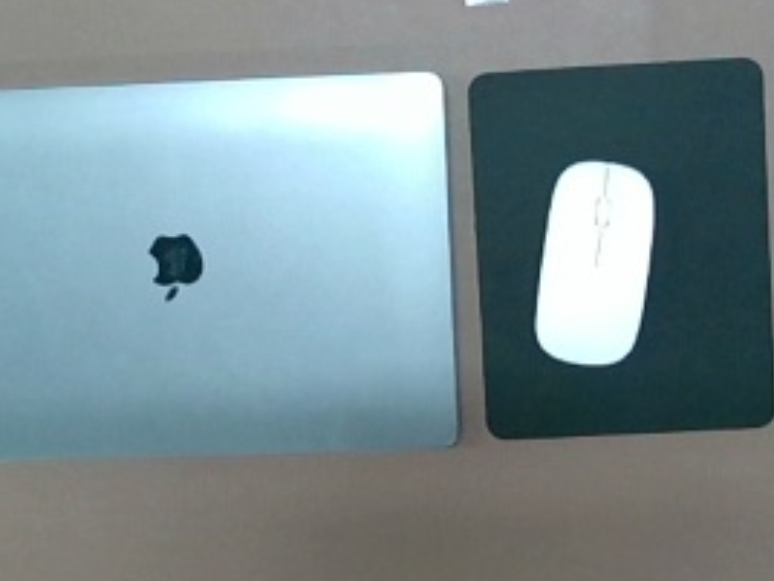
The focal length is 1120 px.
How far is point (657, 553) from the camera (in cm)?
63.7
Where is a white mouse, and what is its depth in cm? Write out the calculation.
Position in the image: (599, 226)
Endpoints: (582, 365), (608, 162)
Apparent span = √((608 − 582)² + (365 − 162)²) = 205 px
Physical span ≈ 11.5 cm
Depth = focal length × physical span / apparent span = 1120 × 11.5 / 205 = 62.8 cm
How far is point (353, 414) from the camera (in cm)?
63.3
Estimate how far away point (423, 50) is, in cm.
62.5
